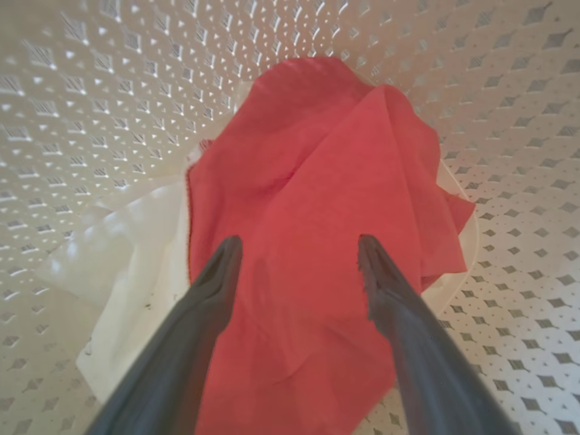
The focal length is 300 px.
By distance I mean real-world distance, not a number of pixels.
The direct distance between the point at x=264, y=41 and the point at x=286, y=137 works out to 0.042m.
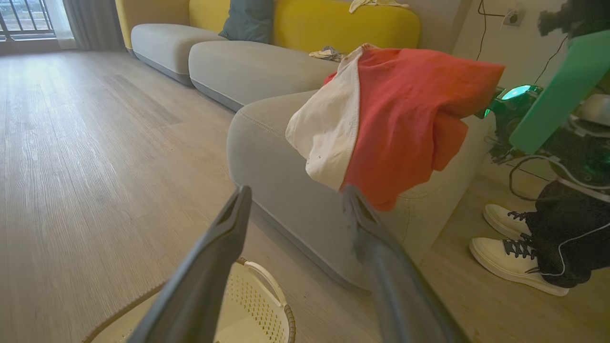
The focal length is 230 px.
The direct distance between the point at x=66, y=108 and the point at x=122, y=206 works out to 1.036m.
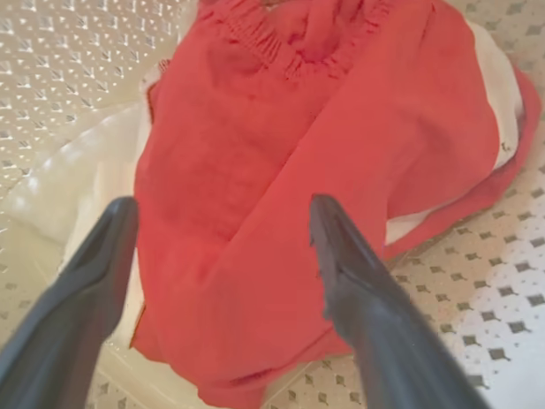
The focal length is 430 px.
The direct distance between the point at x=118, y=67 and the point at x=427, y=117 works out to 0.143m.
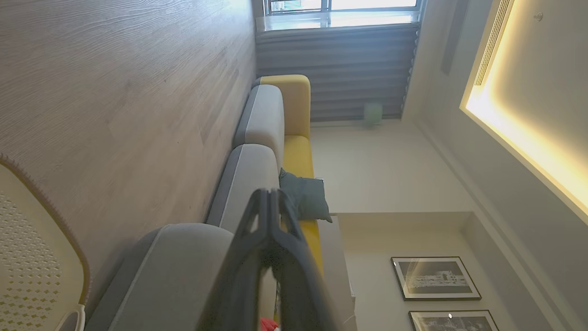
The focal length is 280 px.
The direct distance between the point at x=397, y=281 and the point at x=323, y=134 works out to 2.046m.
